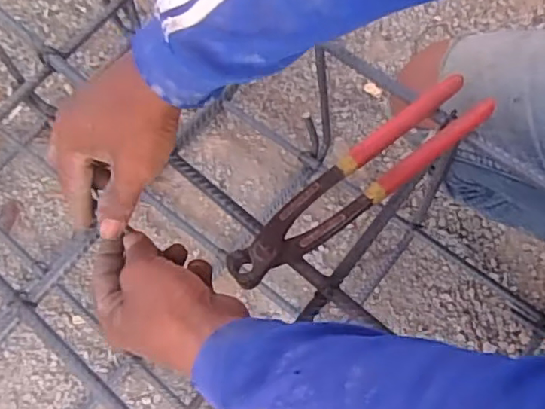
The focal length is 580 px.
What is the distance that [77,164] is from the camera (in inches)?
15.56

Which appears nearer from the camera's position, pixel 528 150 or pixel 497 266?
pixel 528 150

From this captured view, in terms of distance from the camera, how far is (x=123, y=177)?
387mm

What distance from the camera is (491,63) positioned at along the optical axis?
504 millimetres

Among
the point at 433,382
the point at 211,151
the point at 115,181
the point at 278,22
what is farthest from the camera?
the point at 211,151

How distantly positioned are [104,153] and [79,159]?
0.022 m

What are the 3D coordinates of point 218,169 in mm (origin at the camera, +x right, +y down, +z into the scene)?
(-71, -47, 765)

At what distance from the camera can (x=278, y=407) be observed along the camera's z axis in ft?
0.907

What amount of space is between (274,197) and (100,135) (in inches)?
15.28

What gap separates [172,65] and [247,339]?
16.8 centimetres

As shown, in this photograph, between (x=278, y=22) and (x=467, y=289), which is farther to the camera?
(x=467, y=289)

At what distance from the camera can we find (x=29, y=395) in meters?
0.669

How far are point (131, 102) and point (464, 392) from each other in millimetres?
262

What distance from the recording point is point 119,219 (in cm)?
40.8

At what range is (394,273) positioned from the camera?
0.697 meters

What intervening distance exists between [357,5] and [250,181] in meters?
0.453

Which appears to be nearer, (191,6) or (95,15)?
(191,6)

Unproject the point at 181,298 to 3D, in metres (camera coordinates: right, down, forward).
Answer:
(-0.056, 0.057, 0.353)

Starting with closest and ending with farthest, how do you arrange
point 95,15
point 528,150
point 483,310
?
point 528,150 < point 483,310 < point 95,15

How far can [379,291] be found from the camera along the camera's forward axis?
2.256 ft

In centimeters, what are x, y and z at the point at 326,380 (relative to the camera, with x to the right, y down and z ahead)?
(2.5, 8.1, 26.6)

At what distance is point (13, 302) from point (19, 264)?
346mm

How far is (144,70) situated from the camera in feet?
1.174
